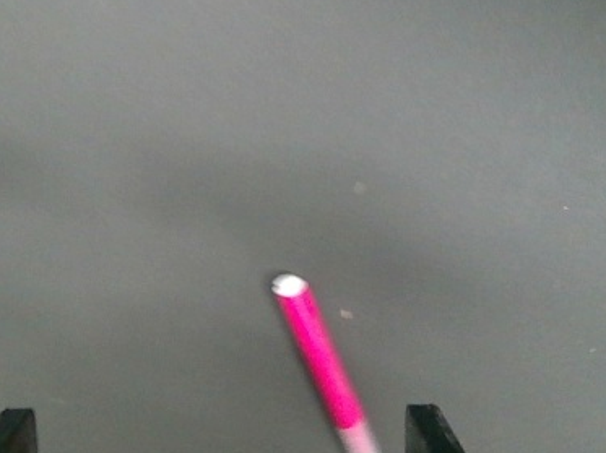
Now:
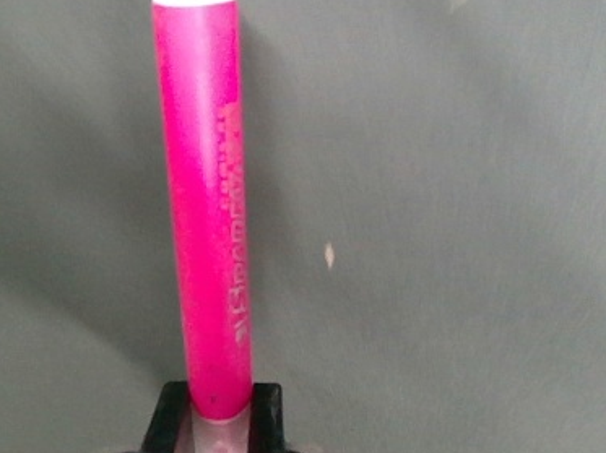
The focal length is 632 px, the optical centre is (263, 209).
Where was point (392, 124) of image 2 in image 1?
[353, 256]
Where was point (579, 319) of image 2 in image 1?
[469, 309]
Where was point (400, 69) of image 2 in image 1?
[348, 233]
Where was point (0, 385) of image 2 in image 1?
[208, 441]
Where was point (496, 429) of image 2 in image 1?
[455, 374]
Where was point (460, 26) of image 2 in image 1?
[366, 209]
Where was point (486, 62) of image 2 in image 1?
[382, 219]
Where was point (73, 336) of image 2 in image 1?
[239, 402]
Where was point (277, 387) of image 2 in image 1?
on the gripper
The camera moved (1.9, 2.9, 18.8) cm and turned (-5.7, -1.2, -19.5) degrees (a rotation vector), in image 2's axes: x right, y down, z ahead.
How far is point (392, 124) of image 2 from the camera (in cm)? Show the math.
Same point in image 1: (353, 256)
Lens distortion: small
With the camera's turn undone = (353, 256) rotated by (5.7, 1.2, 19.5) degrees = (356, 224)
Parallax in y = 224 - 124 = 100 px
Pixels from centre = 224 - 209 = 15 px
Depth = (focal length * move down - pixels from centre * move ahead) / parallax = (632 * 2.9 - 15 * 18.8) / 100 = (1832.8 - 282) / 100 = 1550.8 / 100 = 15.5 cm
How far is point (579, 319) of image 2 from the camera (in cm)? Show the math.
Same point in image 1: (469, 309)
Lens distortion: small
With the camera's turn undone = (469, 309) rotated by (5.7, 1.2, 19.5) degrees = (446, 311)
Parallax in x = 446 - 579 = -133 px
Pixels from centre = 446 - 263 = 183 px
Depth = (focal length * move right - pixels from centre * move ahead) / parallax = (632 * 1.9 - 183 * 18.8) / (-133) = (1200.8 - 3440.4) / (-133) = -2239.6 / (-133) = 16.8 cm
